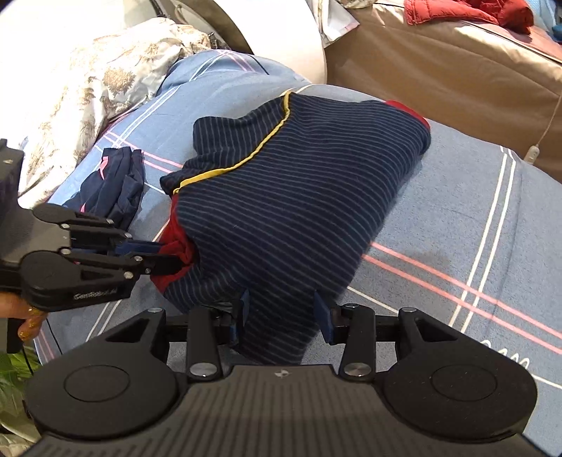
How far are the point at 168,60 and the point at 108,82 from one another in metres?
0.140

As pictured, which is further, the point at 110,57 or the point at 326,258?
the point at 110,57

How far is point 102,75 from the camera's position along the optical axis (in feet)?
1.173

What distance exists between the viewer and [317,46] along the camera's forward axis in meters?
0.676

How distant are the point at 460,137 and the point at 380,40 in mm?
671

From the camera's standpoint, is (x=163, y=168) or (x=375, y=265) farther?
(x=163, y=168)

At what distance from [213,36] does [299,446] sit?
0.740m

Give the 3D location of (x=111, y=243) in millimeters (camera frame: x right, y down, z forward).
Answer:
(-173, 11, 218)

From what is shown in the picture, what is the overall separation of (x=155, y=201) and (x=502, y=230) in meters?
0.398

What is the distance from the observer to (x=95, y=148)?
0.415 metres

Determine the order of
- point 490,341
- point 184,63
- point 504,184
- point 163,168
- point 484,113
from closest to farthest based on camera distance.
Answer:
point 490,341, point 504,184, point 163,168, point 184,63, point 484,113

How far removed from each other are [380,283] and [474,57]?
2.464ft

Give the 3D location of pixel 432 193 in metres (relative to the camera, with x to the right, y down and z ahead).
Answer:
(0.134, -0.036, 0.210)

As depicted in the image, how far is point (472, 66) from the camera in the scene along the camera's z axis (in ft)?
1.604

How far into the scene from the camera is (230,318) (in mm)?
94

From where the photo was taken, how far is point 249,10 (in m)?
0.475

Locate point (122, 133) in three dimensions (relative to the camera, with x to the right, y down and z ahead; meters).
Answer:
(-0.325, -0.198, 0.419)

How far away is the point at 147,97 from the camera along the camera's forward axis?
467 millimetres

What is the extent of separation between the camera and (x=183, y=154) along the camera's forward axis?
1.156 feet

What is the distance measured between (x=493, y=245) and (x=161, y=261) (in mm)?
289

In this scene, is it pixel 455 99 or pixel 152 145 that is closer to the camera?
pixel 152 145

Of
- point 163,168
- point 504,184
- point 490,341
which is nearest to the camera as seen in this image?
point 490,341

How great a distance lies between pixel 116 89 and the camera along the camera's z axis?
0.392 m
